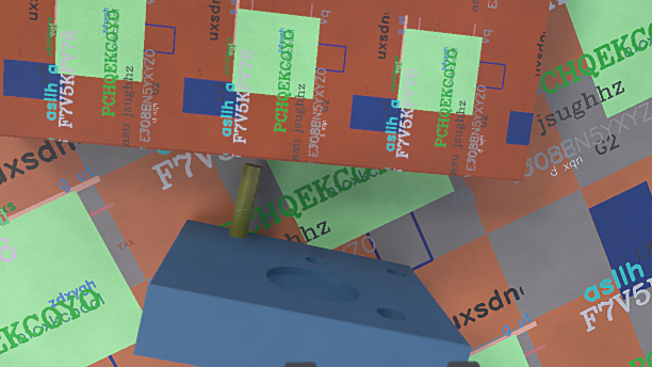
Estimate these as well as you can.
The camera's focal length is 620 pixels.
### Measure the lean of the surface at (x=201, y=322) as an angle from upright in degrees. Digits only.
90

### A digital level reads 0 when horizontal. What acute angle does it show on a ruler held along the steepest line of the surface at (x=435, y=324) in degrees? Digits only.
90

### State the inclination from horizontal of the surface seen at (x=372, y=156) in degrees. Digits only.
0

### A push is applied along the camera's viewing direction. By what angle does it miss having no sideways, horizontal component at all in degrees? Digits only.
11

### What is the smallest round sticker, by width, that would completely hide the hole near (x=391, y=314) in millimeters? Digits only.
11

